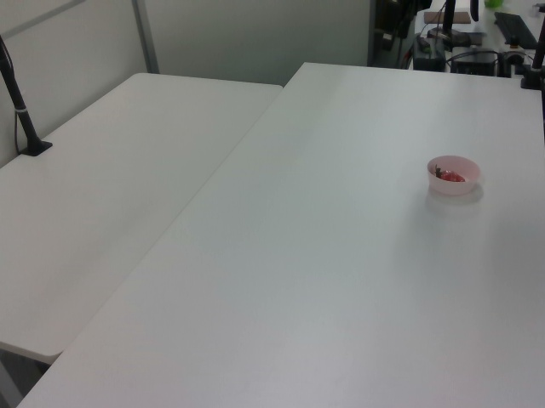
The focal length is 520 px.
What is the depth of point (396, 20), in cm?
100.9
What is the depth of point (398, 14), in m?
1.003
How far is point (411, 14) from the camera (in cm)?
108.8
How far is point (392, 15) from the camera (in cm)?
100.6
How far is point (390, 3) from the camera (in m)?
1.000
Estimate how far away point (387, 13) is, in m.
1.010
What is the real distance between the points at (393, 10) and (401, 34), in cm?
13.8
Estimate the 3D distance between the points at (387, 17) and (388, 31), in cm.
2.8
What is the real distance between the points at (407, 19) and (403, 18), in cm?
8.8
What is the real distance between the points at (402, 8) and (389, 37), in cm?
5.8
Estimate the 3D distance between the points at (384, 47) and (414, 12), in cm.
10.1
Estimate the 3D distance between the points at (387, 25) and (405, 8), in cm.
5.3
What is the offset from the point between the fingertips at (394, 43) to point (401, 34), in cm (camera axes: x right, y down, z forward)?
2.1, -2.9, 2.7
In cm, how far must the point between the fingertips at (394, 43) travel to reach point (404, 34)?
4.5
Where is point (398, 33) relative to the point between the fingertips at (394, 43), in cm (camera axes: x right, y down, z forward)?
1.6, -3.1, 2.9
